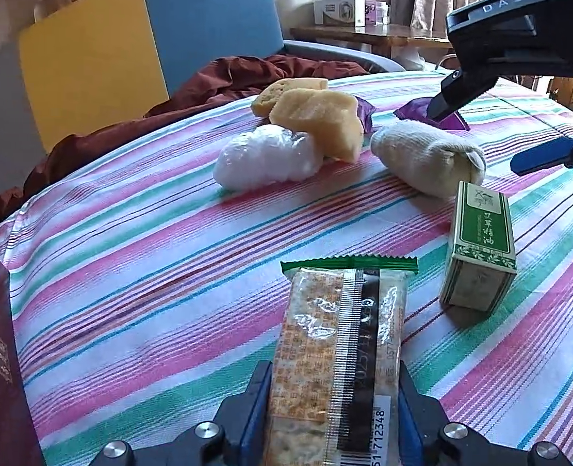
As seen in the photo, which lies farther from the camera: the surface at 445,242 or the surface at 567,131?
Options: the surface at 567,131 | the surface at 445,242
the surface at 567,131

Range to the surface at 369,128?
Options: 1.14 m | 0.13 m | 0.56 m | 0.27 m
0.27 m

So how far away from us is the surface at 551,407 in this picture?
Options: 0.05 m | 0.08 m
0.08 m

